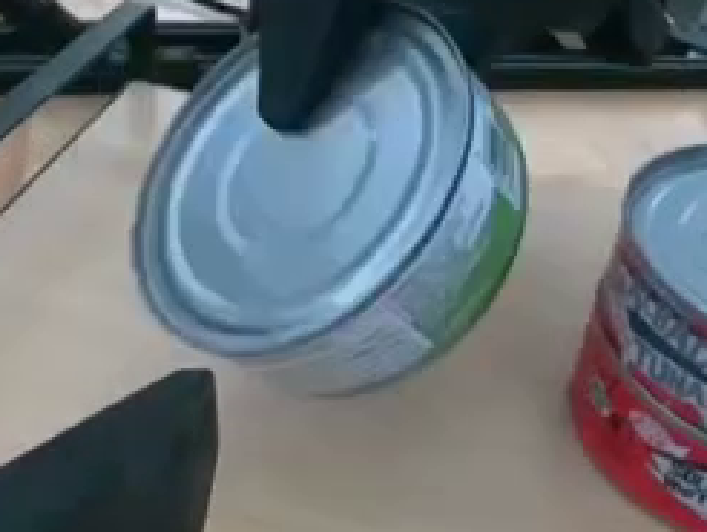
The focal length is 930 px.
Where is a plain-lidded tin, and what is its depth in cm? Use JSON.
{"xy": [326, 240], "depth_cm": 18.2}
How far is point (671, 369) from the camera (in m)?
0.201
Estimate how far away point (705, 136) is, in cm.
69.3
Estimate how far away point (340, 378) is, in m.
0.191
